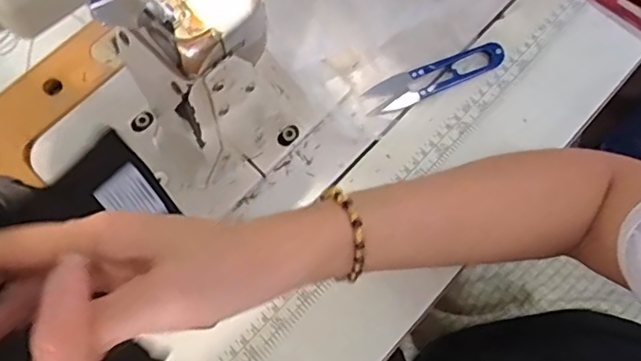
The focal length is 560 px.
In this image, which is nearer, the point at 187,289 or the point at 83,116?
the point at 187,289

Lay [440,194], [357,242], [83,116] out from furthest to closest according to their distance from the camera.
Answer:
[83,116]
[440,194]
[357,242]

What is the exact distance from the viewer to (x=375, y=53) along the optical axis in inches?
17.57

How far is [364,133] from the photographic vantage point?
43.1 centimetres

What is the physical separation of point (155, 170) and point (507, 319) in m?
0.36

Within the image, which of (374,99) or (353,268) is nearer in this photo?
(353,268)

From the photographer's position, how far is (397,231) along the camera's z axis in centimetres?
30.4

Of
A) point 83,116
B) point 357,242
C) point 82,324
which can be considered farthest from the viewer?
point 83,116

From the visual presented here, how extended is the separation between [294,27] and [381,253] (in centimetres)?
21.0

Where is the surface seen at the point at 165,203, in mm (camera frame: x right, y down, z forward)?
(-97, 15, 357)

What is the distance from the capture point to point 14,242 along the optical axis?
0.750 feet

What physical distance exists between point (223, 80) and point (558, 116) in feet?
0.94

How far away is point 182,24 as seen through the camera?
26.1 cm

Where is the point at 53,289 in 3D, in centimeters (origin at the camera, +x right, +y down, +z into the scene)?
(-9.1, 3.7, 19.8)

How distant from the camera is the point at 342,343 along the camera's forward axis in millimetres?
383

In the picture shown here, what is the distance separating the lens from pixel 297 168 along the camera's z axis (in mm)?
426

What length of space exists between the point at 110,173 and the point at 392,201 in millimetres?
167

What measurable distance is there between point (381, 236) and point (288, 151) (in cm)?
14.1

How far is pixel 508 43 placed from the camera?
1.470 ft

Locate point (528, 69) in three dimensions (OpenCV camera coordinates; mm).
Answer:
(169, -90, 449)

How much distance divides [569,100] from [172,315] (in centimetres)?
36.5

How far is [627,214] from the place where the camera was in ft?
1.00
